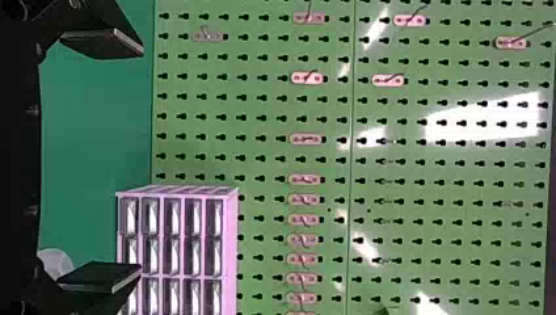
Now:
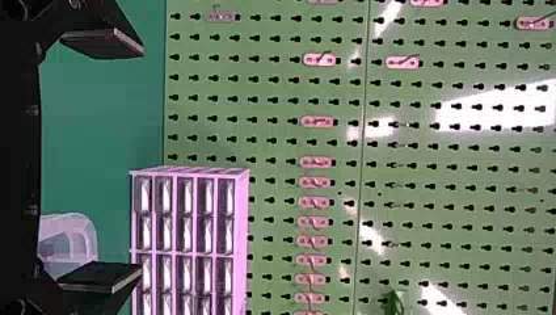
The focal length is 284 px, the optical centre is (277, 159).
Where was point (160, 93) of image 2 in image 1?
[148, 113]
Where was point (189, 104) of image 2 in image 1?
[177, 122]
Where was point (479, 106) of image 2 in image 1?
[463, 123]
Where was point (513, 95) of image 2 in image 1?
[495, 111]
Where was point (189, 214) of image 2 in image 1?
[176, 236]
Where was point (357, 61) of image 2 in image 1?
[344, 79]
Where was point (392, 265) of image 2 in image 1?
[383, 282]
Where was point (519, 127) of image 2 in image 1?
[503, 143]
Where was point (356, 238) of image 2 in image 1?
[346, 255]
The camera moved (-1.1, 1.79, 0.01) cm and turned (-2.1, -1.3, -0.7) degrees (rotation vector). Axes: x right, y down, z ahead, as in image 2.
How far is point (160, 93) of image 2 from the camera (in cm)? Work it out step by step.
Match in image 1: (148, 113)
Lens distortion: small
With the camera's turn undone = (148, 113) rotated by (2.1, 1.3, 0.7) degrees = (155, 101)
Disparity in y = 101 - 93 = 8 px, too small to triangulate
Estimated depth ≈ 68.5 cm
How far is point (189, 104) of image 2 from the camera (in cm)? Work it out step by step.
Match in image 1: (177, 122)
Lens distortion: small
With the camera's turn undone = (177, 122) rotated by (2.1, 1.3, 0.7) degrees = (184, 111)
Disparity in y = 111 - 104 = 7 px, too small to triangulate
Estimated depth ≈ 70.6 cm
